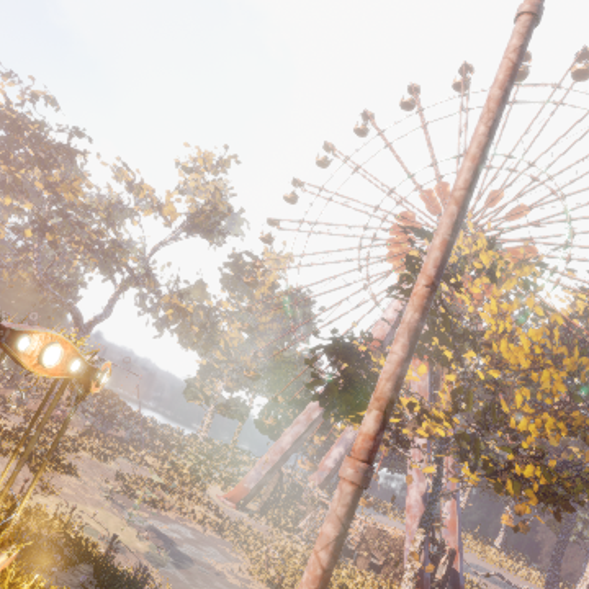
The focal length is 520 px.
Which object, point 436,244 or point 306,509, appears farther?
point 306,509

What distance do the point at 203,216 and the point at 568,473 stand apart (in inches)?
1936

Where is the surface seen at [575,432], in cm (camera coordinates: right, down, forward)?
(1174, 582, 2251)

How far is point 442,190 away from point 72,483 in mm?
39147

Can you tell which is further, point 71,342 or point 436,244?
point 71,342

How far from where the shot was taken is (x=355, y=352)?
26.1 m

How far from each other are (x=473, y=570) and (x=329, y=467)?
23583mm

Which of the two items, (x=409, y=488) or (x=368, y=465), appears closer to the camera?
(x=368, y=465)

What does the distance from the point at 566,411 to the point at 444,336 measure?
7213 millimetres

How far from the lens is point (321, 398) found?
24.3m

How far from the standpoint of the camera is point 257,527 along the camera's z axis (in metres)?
35.1

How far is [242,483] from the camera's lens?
40154 millimetres

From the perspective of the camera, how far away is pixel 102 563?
1312 cm

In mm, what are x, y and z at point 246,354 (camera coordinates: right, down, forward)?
(-7075, 8650, 75292)

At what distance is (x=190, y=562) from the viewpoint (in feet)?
70.6

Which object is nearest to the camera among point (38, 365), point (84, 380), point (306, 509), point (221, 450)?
point (38, 365)

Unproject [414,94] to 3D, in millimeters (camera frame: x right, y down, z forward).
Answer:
(12678, -21267, 56154)

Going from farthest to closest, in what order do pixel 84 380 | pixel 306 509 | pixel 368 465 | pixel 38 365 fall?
pixel 306 509 → pixel 84 380 → pixel 38 365 → pixel 368 465

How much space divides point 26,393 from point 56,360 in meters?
41.1

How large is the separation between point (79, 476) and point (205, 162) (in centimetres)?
4961

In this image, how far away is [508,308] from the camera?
25.0 m

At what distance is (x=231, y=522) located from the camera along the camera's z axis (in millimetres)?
33334

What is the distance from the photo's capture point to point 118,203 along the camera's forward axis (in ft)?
186
